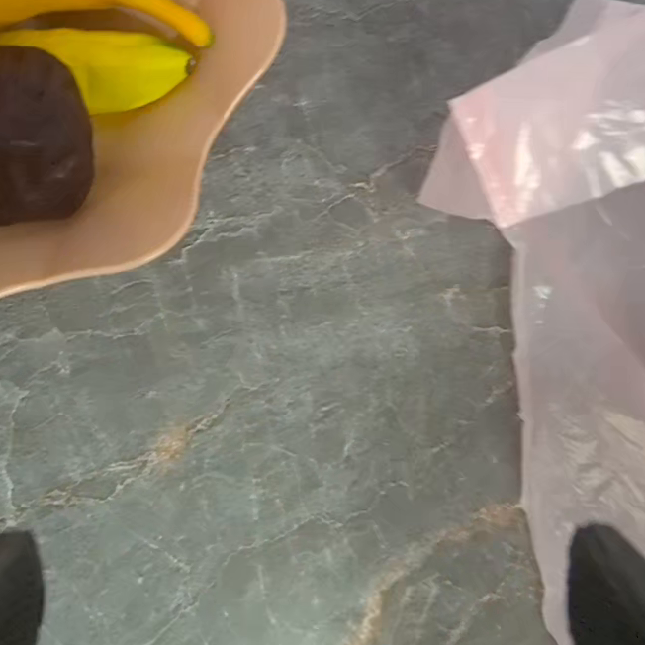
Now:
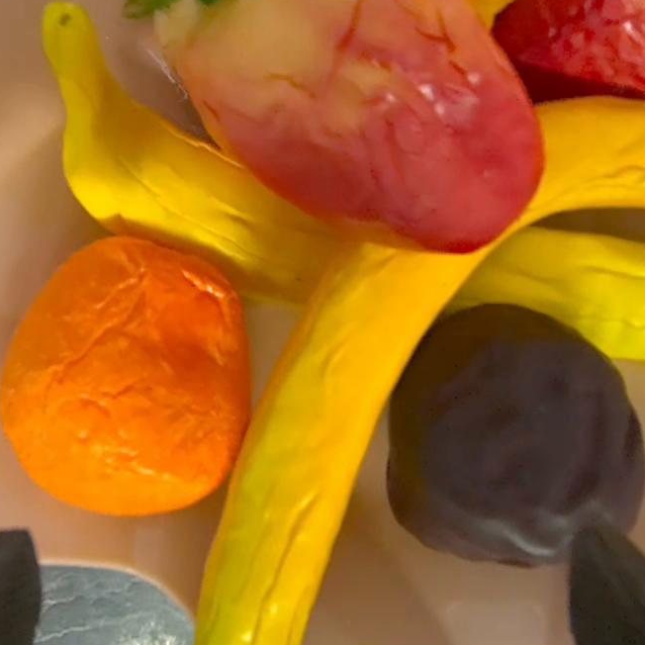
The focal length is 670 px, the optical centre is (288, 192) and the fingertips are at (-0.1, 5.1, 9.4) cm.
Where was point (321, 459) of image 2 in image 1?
out of view
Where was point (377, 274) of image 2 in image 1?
out of view
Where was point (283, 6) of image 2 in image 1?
out of view
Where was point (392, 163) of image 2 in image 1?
out of view
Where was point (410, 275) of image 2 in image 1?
out of view
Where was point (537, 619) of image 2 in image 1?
[35, 260]
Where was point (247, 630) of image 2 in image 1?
out of view
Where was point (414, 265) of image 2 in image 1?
out of view
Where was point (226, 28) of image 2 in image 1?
out of view
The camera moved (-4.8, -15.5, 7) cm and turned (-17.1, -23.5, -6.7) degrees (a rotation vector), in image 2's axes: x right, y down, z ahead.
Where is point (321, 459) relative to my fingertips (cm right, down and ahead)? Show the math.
Match in image 1: out of view, so can't triangulate
Depth ≈ 14.1 cm
Right of the camera ≈ 0.7 cm
Down from the camera ≈ 5.3 cm
From the fingertips = (right, down, depth) − fingertips = (0.7, 5.3, 14.1) − (-0.1, 5.1, 9.4) = (0.8, 0.2, 4.7) cm
Between the fingers? no
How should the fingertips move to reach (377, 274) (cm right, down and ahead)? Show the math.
Match in image 1: out of view, so can't triangulate
Depth ≈ 15.0 cm
Right of the camera = (x − centre x) × depth ÷ focal length = (377 − 288) × 15.0 ÷ 670 = 2.0 cm
Down from the camera = (y − centre y) × depth ÷ focal length = (274 − 192) × 15.0 ÷ 670 = 1.8 cm
From the fingertips = (right, down, depth) − fingertips = (2.0, 1.8, 15.0) − (-0.1, 5.1, 9.4) = (2.1, -3.3, 5.6) cm
Between the fingers? no
